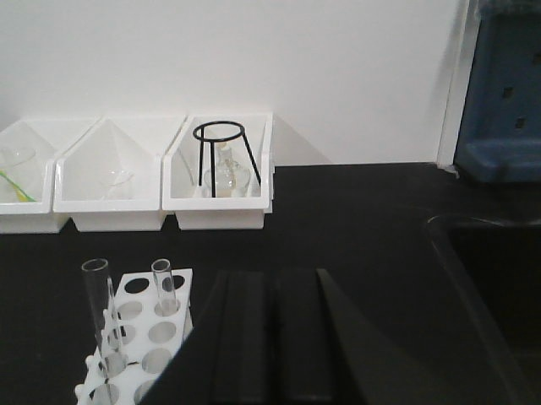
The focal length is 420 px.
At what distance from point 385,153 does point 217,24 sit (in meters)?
0.390

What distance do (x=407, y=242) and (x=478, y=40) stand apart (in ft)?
1.180

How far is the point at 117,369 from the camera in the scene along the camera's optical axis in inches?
12.75

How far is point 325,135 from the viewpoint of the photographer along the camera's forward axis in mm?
795

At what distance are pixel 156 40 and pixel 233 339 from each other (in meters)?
0.717

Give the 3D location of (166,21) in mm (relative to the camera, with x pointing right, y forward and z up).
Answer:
(-175, 696, 283)

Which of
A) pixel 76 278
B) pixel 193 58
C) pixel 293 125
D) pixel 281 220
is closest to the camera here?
pixel 76 278

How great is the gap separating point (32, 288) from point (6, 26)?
0.454 m

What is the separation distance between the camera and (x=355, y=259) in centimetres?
57.5

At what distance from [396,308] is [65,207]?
18.62 inches

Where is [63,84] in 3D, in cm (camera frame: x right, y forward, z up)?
(-37.5, 75.5, 19.2)

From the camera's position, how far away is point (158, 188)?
1.993 feet

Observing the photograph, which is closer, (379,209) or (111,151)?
(379,209)

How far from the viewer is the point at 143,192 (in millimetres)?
756

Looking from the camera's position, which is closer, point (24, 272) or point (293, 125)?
point (24, 272)

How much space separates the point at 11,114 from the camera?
786mm

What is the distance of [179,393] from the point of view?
0.218ft

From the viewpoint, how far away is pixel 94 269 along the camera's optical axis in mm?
286

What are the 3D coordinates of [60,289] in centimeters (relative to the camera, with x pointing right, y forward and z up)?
(-27.6, 54.8, -12.9)

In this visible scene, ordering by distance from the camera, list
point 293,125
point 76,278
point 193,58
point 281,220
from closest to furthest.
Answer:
point 76,278
point 281,220
point 193,58
point 293,125

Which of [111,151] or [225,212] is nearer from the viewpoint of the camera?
[225,212]

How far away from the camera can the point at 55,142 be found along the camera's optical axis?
0.796 metres

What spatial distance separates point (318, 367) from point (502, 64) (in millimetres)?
753
